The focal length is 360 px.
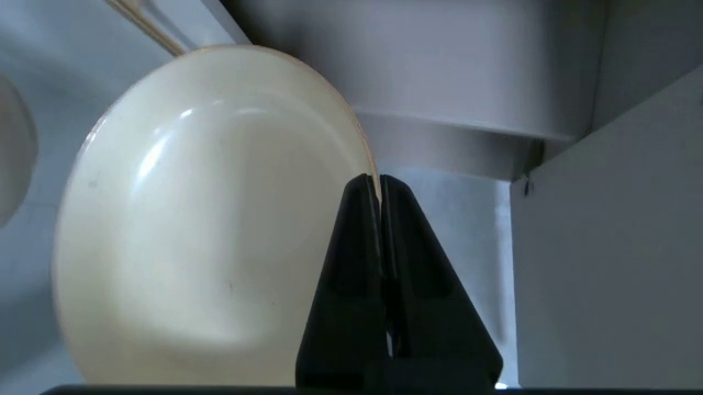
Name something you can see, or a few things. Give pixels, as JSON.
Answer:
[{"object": "shallow bowl", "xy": [209, 209]}]

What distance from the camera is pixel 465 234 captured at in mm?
848

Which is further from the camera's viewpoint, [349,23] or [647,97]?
[349,23]

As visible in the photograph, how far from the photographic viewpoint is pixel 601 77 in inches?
17.07

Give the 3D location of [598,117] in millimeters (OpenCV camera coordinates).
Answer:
(300, -94, 432)

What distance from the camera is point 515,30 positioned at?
49.1cm

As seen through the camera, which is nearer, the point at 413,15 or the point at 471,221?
the point at 413,15

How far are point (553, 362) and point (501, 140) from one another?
0.41 meters

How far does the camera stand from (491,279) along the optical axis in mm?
825

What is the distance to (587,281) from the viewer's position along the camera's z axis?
42.0 centimetres

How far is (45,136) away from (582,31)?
0.83 m

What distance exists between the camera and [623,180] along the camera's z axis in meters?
0.34

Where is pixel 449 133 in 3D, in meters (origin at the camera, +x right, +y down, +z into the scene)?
(0.209, -0.132, 0.754)

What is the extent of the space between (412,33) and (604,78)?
9.83 inches

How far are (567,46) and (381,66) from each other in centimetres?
24.6

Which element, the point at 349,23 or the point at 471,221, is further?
the point at 471,221

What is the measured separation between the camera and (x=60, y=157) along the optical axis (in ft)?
2.05

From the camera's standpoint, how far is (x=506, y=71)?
0.48 meters
